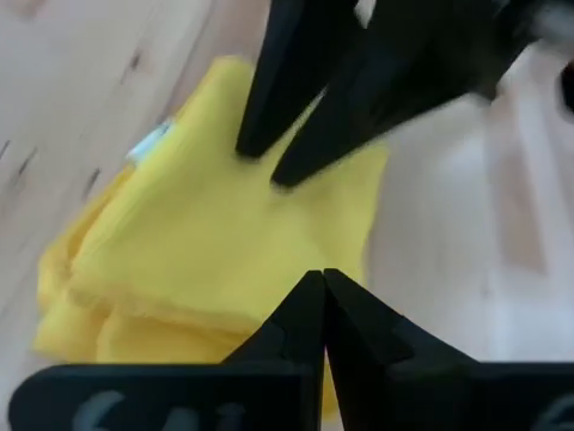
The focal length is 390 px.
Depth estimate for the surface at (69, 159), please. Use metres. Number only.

0.170

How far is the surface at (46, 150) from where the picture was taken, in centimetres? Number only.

16.8

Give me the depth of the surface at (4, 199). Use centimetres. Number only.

15.3

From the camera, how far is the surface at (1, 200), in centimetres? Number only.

15.2

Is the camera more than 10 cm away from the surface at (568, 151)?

Yes.

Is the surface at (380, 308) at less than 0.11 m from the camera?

Yes.

